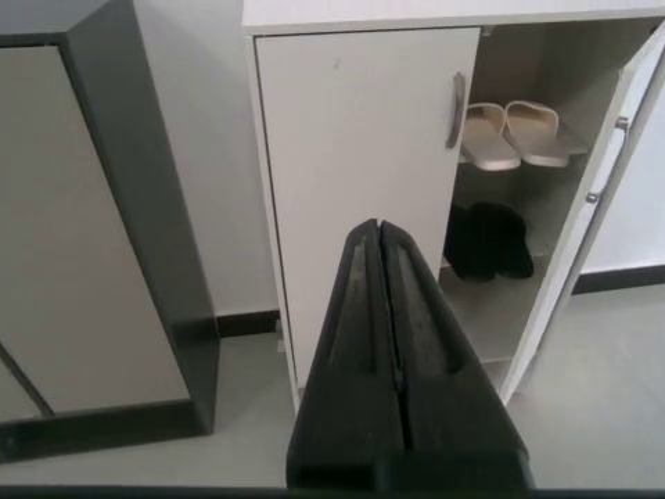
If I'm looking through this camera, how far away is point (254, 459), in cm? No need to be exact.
75 cm

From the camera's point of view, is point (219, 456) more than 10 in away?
yes

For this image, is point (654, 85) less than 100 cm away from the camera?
yes

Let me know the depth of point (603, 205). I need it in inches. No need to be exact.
22 in

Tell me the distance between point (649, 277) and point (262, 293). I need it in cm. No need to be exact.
89 cm

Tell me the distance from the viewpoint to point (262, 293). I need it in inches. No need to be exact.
36 in

